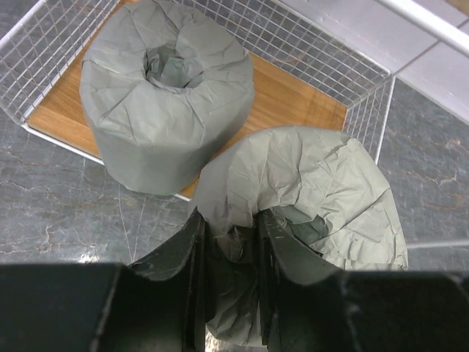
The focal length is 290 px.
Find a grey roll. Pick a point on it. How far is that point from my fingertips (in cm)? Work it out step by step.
Where the fingertips would meet: pixel (235, 213), depth ~ 14.9 cm
Grey roll: pixel (166, 86), depth ~ 17.2 cm
Ahead = object depth - fingertip depth = 17.2 - 14.9 = 2.3 cm
Right of the fingertips ~ -4.2 cm
Down from the fingertips ~ -7.3 cm
Distance = sqrt(ahead**2 + right**2 + down**2) = sqrt(2.3**2 + (-4.2)**2 + (-7.3)**2) = 8.7 cm
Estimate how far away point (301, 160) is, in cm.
12.8
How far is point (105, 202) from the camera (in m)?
0.26
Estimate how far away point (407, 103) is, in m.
0.42
